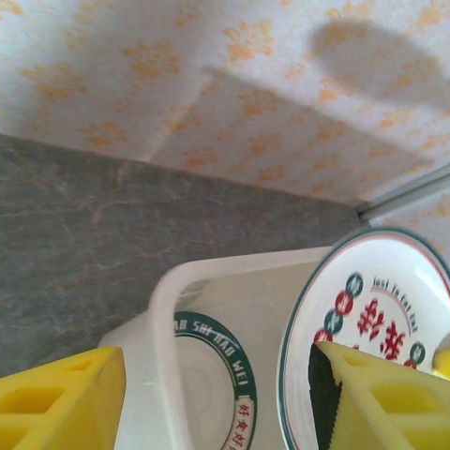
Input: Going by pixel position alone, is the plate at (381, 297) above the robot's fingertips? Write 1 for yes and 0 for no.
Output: 1
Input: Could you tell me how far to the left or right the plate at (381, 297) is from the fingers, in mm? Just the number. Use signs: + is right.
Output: 117
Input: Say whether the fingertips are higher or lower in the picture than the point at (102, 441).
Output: higher
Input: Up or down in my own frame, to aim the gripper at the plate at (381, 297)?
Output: down
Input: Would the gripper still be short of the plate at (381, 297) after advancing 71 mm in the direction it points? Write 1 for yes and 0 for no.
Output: 1
